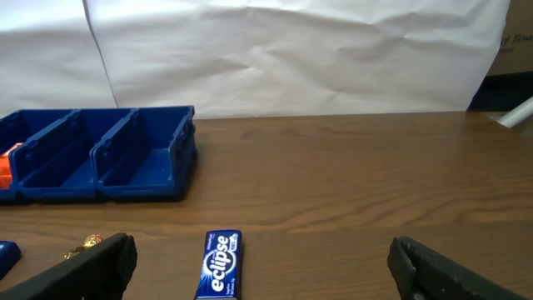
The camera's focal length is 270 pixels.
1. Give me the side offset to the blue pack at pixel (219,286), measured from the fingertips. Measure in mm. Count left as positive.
43
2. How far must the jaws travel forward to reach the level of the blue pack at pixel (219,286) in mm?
84
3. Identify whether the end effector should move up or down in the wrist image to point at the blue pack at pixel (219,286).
down
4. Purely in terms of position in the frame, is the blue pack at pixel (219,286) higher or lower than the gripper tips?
lower
